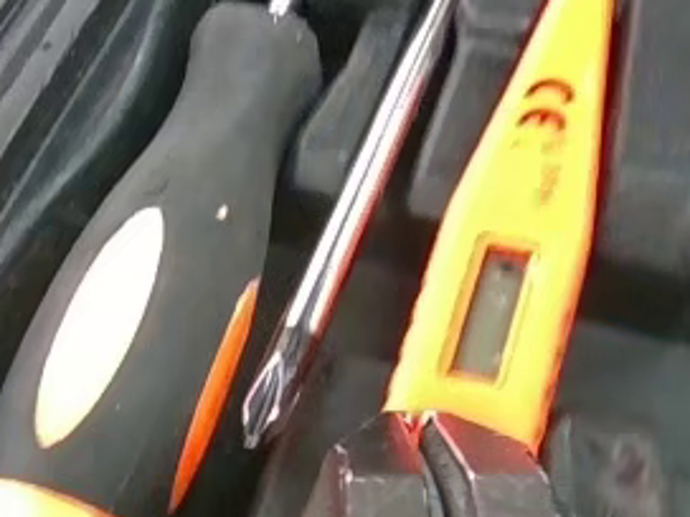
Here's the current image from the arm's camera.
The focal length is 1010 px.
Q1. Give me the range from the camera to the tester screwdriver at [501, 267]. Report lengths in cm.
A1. 11.5 cm.

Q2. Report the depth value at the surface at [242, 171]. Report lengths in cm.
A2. 12.4 cm.

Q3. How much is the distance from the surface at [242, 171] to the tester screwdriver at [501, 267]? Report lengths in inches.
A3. 1.3 in.

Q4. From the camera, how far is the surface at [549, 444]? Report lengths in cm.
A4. 10.5 cm.

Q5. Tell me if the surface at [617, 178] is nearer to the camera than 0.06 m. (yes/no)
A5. No.

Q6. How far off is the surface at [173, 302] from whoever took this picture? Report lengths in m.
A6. 0.111 m.

